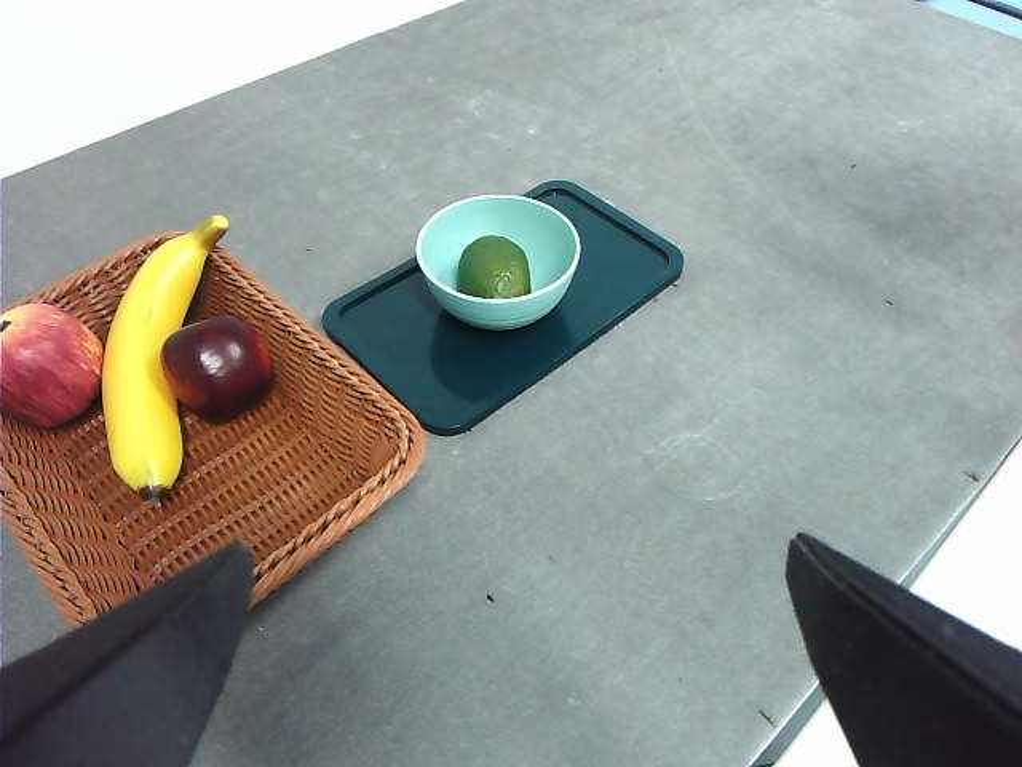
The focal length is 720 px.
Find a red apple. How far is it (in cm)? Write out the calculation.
Location: (45, 363)
Edges: (51, 306), (51, 427)
Apparent span = 427 − 306 = 121 px
True span ≈ 7.5 cm
Distance = focal length × true span ÷ apparent span = 720 × 7.5 ÷ 121 = 44.6 cm
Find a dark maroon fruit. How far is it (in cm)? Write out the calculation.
Location: (216, 366)
Edges: (198, 324), (242, 411)
Apparent span = √((242 − 198)² + (411 − 324)²) = 97 px
True span ≈ 5.9 cm
Distance = focal length × true span ÷ apparent span = 720 × 5.9 ÷ 97 = 43.8 cm
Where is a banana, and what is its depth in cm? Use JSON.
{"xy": [144, 369], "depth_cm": 45.4}
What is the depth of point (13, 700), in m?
0.076
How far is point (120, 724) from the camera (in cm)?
8.9
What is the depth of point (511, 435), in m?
0.488
